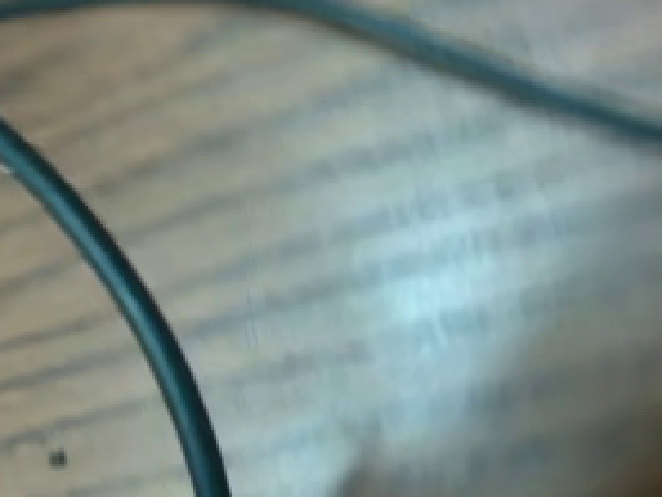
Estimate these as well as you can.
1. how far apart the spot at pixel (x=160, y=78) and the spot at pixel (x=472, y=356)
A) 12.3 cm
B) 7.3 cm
B
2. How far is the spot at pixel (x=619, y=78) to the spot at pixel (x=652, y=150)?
1.2 cm
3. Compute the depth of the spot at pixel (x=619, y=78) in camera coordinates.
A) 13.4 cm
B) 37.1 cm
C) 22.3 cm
A
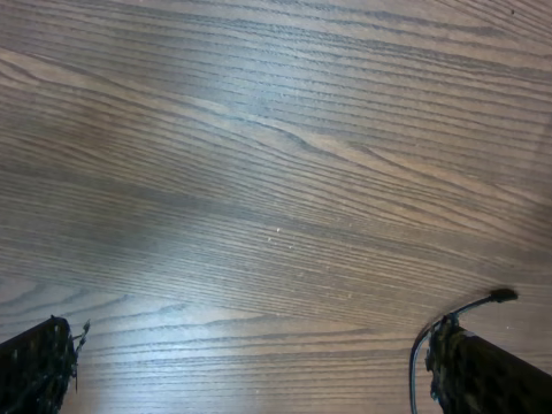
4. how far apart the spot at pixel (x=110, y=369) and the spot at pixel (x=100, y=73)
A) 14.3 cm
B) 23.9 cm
B
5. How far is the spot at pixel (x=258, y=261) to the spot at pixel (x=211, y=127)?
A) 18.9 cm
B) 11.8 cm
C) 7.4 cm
B
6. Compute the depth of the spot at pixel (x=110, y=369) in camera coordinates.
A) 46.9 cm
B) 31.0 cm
B
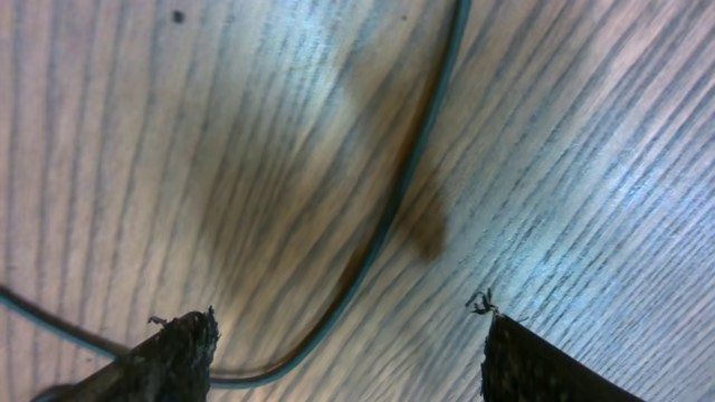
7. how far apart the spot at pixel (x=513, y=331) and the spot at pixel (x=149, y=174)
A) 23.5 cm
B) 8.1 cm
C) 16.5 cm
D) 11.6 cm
D
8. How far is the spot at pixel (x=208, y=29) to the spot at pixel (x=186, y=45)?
0.8 cm
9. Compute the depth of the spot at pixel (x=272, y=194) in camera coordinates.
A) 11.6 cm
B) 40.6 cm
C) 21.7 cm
A
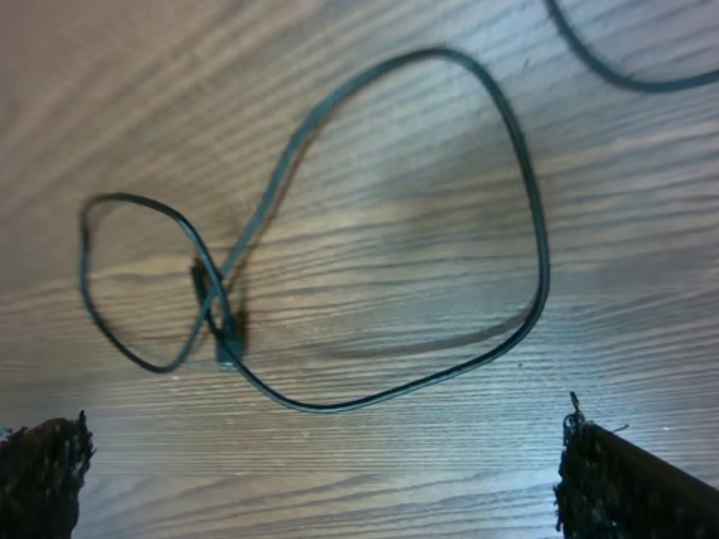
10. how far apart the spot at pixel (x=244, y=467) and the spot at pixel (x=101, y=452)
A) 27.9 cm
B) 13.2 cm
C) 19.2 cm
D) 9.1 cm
B
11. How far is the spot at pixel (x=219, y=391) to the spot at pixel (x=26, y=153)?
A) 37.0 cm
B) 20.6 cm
B
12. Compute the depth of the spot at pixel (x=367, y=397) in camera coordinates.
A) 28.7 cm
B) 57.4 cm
A
